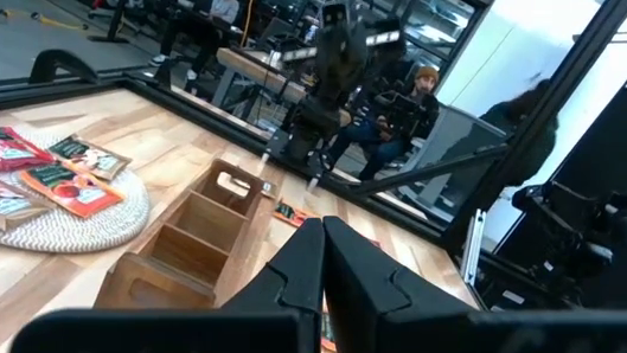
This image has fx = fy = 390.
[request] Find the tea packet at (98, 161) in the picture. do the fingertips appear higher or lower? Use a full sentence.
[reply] The fingertips are lower in the picture.
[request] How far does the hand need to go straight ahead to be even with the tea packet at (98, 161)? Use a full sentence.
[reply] Measured along the approach axis, the fingertips are short of the tea packet at (98, 161) by 318 mm.
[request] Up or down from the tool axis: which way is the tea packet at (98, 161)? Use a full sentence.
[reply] In the end effector's frame, pointing straight at the tea packet at (98, 161) requires the gripper to move down.
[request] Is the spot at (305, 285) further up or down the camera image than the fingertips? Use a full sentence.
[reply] The spot at (305, 285) is further down in the camera image.
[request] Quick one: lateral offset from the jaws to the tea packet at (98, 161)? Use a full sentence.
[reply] The side-to-side move that centers the gripper on the tea packet at (98, 161) is 230 mm to the left.
